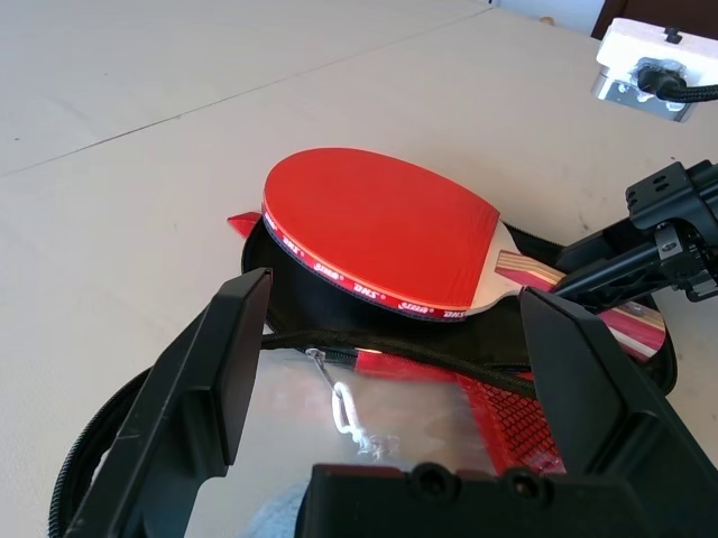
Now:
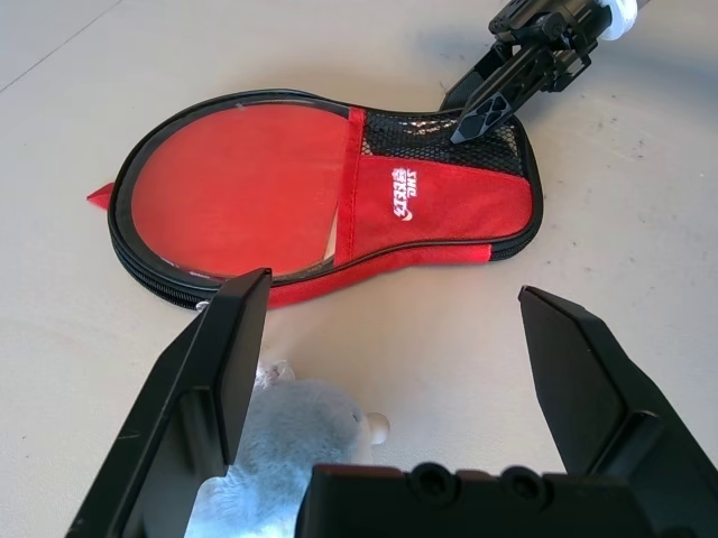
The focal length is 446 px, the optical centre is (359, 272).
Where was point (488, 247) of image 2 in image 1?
hidden
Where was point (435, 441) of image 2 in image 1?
out of view
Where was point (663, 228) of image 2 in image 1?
out of view
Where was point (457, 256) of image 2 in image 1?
hidden
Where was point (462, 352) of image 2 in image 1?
hidden
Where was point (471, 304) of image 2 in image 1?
hidden
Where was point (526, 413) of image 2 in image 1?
out of view
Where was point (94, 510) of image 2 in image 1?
on the gripper
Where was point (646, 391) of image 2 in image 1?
on the gripper
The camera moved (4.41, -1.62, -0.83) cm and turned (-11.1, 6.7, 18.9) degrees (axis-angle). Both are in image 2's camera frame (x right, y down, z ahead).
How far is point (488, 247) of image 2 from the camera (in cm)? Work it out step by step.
In image 1: hidden, so can't triangulate
Depth by eye ≈ 25.6 cm
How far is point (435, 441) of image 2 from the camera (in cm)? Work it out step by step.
In image 1: out of view, so can't triangulate
Depth by eye ≈ 22.7 cm
